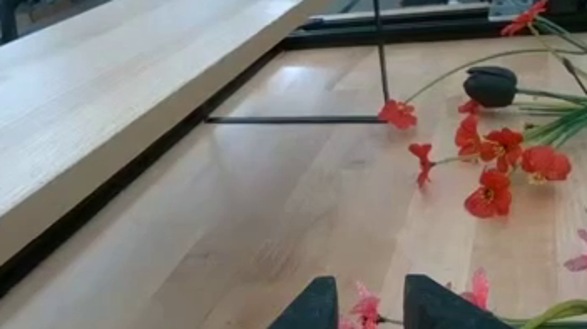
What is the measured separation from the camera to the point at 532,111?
46.9 centimetres

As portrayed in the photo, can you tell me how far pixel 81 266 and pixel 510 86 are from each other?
376 millimetres

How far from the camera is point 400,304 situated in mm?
296

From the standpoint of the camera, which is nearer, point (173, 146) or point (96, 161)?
point (96, 161)

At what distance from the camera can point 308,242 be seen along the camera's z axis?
0.364 m

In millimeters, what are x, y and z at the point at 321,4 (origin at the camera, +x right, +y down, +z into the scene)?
(19, -103, 356)

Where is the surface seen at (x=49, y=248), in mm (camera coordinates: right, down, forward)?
(-191, 66, 428)

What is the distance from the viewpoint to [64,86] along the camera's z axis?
0.254 m

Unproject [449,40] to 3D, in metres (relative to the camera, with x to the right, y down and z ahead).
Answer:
(0.196, -0.154, 0.681)

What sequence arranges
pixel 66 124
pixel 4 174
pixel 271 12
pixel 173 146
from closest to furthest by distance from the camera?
pixel 4 174 → pixel 66 124 → pixel 271 12 → pixel 173 146

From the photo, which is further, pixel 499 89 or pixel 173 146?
pixel 173 146

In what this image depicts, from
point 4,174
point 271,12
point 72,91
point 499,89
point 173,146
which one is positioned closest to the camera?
point 4,174

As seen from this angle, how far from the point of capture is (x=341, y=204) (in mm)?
399

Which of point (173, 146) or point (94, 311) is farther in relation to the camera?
point (173, 146)

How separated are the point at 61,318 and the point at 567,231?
323 millimetres

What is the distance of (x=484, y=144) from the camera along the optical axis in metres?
0.393

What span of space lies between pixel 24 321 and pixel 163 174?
186 mm

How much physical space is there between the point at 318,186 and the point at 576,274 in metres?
0.199

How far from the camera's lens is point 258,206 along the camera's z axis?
42.0 centimetres

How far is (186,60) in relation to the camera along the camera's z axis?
253 millimetres

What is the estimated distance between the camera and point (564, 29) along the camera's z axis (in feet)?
2.072

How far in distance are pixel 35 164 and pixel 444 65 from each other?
510 mm

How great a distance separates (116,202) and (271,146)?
0.483 ft
